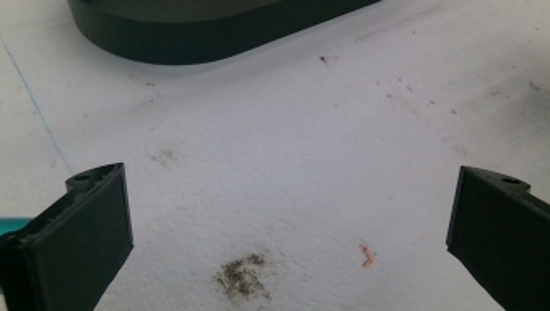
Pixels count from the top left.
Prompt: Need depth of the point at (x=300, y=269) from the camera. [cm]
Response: 15.5cm

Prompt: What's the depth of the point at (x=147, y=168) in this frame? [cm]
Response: 17.8cm

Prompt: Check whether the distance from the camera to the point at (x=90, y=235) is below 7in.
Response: yes

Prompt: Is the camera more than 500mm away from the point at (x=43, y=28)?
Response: no

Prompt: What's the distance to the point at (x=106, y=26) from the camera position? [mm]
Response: 212mm

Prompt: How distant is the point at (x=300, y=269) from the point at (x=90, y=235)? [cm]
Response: 10.4cm

